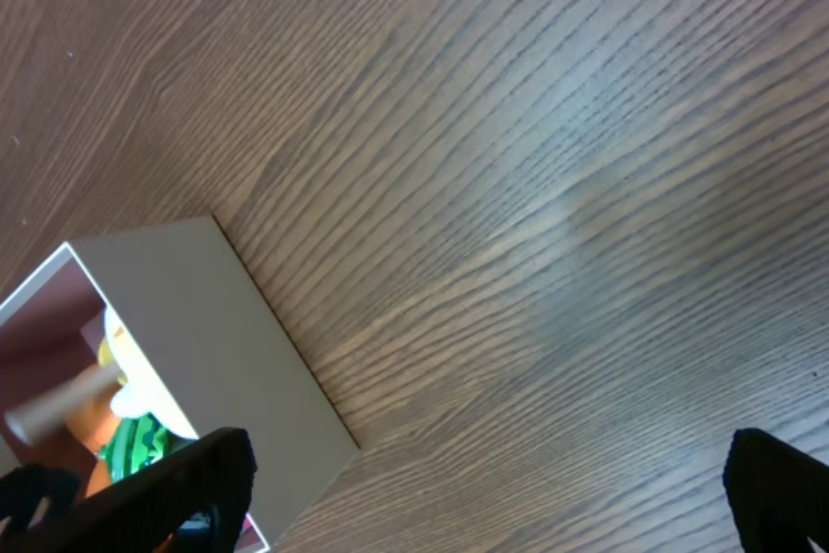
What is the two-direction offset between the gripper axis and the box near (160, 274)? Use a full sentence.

To line the gripper up with the box near (160, 274) in its own frame, it should move 182 mm to the left and 44 mm down.

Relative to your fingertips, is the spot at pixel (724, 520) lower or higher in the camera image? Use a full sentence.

In the camera image, the spot at pixel (724, 520) appears lower than the fingertips.

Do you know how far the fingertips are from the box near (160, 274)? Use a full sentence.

The distance separating the box from the fingertips is 259 mm.

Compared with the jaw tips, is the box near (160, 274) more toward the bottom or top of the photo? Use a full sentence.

The box near (160, 274) is closer to the top edge than the jaw tips.

